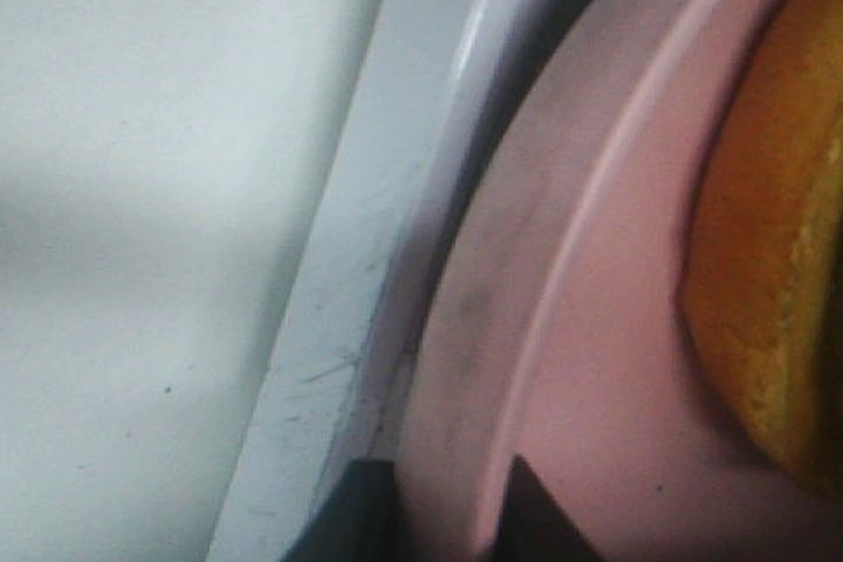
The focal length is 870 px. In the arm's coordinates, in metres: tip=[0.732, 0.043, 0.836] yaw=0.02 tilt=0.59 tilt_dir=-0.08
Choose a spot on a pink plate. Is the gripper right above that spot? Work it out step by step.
Pink plate: pixel (648, 82)
Where the gripper would land: (207, 306)
Gap right in the image ≈ 0.012 m
Gap up in the image ≈ 0.062 m
Image right, in the arm's axes = (cos(yaw), sin(yaw)) = (cos(0.02), sin(0.02)) = (1.000, 0.020)
Image up, in the arm's axes = (-sin(yaw), cos(yaw)) = (-0.020, 1.000)
Move = gap right × image right + gap up × image up = 0.012 × (1.000, 0.020) + 0.062 × (-0.020, 1.000) = (0.011, 0.062) m
Target = tip + move = (0.732, 0.043) + (0.011, 0.062) = (0.743, 0.105) m
Distance to move = √(0.011² + 0.062²) = 0.063 m
Lined up (within 0.02 m)? 0.063 ≥ 0.02, so no
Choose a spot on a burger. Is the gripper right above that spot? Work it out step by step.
Burger: pixel (838, 280)
Where the gripper would land: (207, 306)
Gap right in the image ≈ 0.068 m
Gap up in the image ≈ 0.025 m
Image right, in the arm's axes = (cos(yaw), sin(yaw)) = (cos(0.02), sin(0.02)) = (1.000, 0.020)
Image up, in the arm's axes = (-sin(yaw), cos(yaw)) = (-0.020, 1.000)
Move = gap right × image right + gap up × image up = 0.068 × (1.000, 0.020) + 0.025 × (-0.020, 1.000) = (0.068, 0.026) m
Target = tip + move = (0.732, 0.043) + (0.068, 0.026) = (0.800, 0.069) m
Distance to move = √(0.068² + 0.026²) = 0.073 m
Lined up (within 0.02 m)? 0.073 ≥ 0.02, so no
